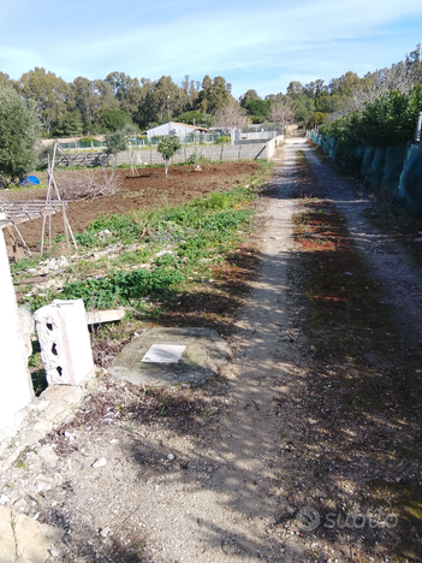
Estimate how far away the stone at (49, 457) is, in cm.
312.5
